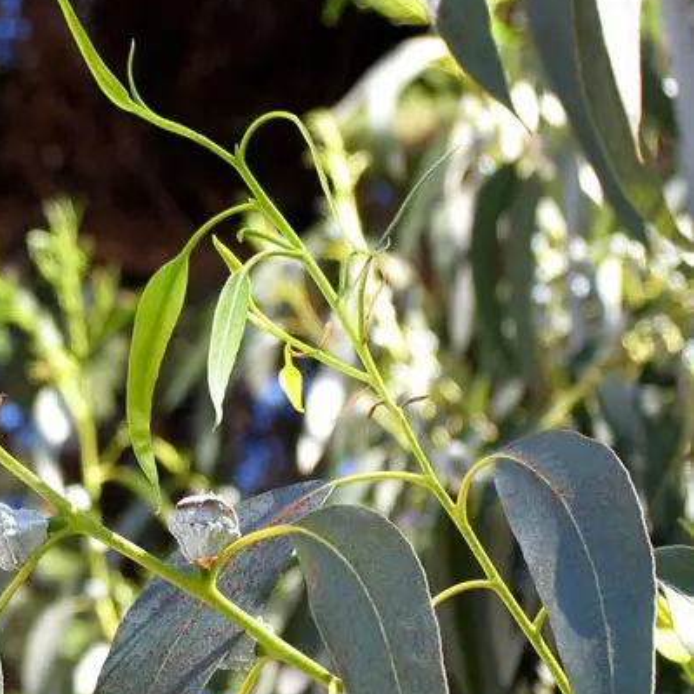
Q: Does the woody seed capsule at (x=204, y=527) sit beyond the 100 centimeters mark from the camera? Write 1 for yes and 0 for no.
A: 0
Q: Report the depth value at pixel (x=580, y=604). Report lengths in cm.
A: 66.8 centimeters, roughly.
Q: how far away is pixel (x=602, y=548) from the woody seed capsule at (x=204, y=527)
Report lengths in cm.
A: Roughly 10.0 centimeters in a straight line.
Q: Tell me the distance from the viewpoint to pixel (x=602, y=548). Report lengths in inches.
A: That's 26.7 inches.
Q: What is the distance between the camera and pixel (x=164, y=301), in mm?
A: Its depth is about 732 millimeters.
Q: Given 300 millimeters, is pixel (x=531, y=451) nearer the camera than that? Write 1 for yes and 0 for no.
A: 0
